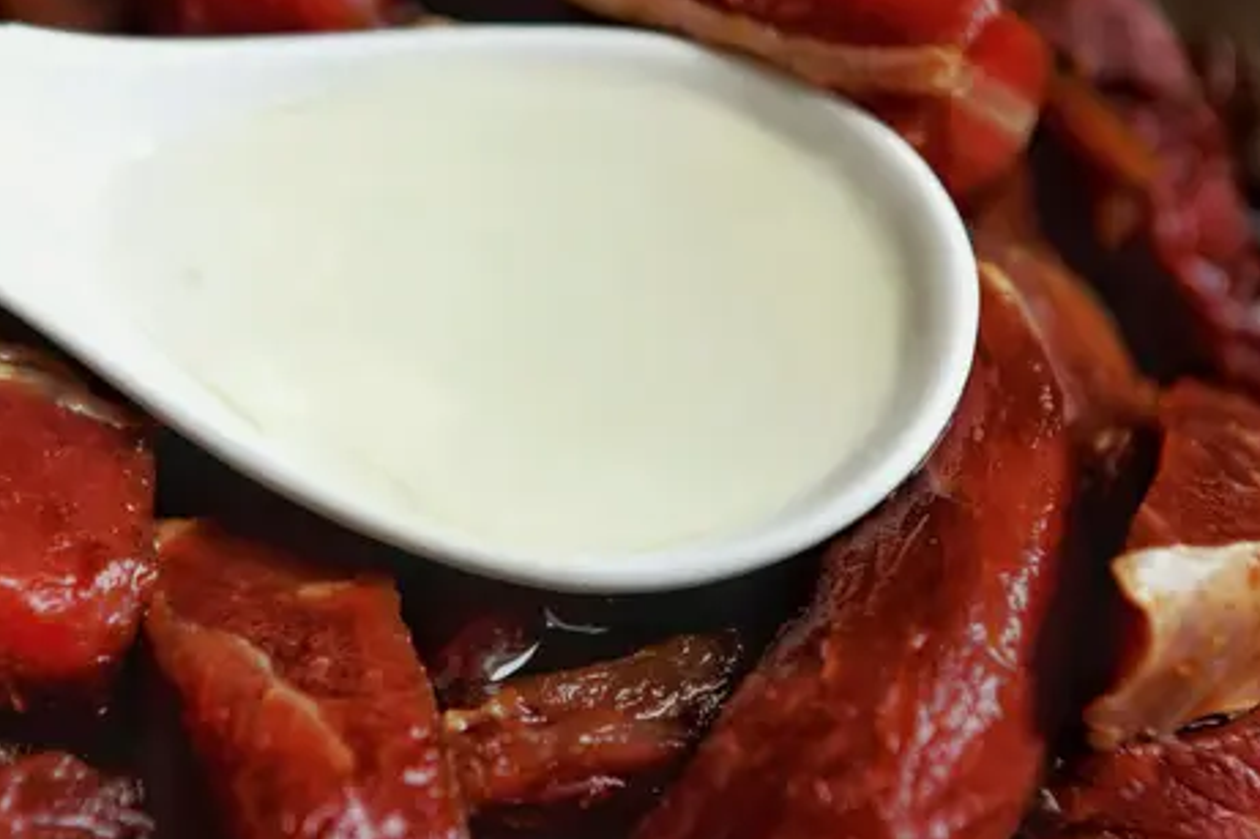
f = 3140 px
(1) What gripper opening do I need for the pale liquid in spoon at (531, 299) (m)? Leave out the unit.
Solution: 0.035
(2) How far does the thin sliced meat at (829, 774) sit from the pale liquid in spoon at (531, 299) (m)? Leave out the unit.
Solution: 0.041
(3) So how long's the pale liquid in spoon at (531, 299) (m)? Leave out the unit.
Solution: 0.057
